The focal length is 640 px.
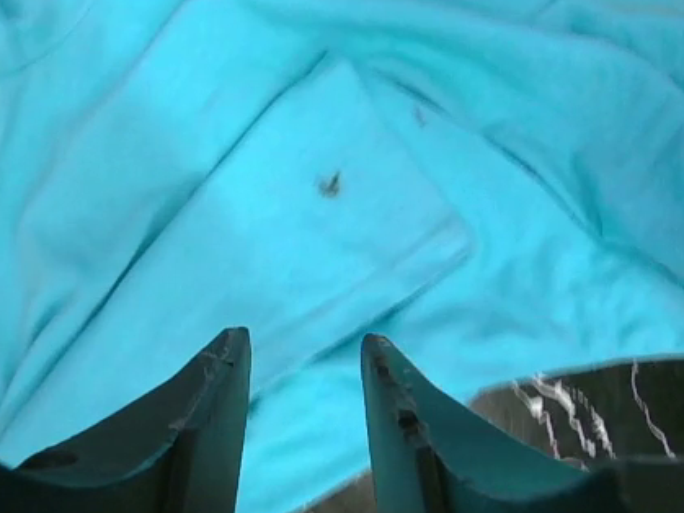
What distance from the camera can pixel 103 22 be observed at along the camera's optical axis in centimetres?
29.9

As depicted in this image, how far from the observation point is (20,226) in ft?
0.970

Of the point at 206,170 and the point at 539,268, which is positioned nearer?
the point at 206,170

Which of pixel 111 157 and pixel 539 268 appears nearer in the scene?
pixel 111 157

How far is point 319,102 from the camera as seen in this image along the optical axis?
0.305 meters

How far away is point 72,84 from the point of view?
29.9cm

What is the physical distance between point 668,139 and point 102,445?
30.2cm

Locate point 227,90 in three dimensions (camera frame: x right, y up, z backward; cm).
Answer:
(-5.4, 7.9, -30.2)

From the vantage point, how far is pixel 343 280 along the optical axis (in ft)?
1.015

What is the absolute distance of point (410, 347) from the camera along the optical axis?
0.308 metres

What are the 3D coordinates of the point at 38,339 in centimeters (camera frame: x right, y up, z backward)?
(-14.3, -3.9, -29.1)

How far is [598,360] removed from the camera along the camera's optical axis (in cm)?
32.1

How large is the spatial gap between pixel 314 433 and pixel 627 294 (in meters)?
0.170

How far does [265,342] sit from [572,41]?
207mm

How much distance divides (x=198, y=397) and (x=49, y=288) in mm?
223

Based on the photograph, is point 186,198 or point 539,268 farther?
point 539,268

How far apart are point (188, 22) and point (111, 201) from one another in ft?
0.300

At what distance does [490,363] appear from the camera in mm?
312

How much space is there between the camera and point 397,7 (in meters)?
0.305

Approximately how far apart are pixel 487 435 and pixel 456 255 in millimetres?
231

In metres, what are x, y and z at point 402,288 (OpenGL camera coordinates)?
(0.029, -0.016, -0.311)
